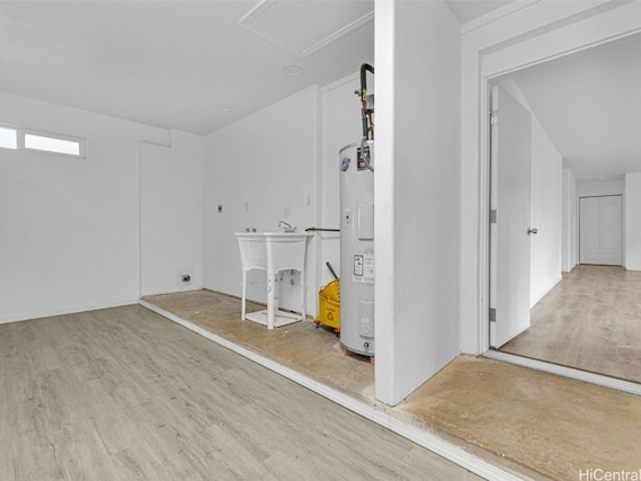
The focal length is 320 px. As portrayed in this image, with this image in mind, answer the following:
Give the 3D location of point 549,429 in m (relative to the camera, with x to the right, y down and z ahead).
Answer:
(1.02, 0.85, 1.45)

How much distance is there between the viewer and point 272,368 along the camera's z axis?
229 centimetres

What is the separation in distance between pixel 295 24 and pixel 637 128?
211 inches

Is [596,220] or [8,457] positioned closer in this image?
[8,457]

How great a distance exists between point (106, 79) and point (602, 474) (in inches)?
174

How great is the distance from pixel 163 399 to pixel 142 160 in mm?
3510

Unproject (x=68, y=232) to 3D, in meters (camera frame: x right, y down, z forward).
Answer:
(-3.04, -0.09, 3.72)

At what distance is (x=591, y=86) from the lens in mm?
3311

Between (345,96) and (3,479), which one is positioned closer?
(3,479)

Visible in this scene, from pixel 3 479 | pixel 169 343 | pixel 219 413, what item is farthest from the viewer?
pixel 169 343

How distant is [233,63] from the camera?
285 cm

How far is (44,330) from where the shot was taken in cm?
311

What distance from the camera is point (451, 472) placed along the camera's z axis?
1336 mm

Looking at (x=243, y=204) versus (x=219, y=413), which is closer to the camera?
(x=219, y=413)

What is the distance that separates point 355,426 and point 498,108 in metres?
2.34

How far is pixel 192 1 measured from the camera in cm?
206

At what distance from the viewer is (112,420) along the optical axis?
165 cm

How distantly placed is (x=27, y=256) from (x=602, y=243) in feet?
42.3

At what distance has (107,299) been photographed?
4.03 metres

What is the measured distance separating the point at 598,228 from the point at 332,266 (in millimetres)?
10169

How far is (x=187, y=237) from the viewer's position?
479 centimetres

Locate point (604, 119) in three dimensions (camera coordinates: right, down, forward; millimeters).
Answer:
(3778, -1608, 4354)

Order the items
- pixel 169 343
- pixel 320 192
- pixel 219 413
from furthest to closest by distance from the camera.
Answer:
1. pixel 320 192
2. pixel 169 343
3. pixel 219 413
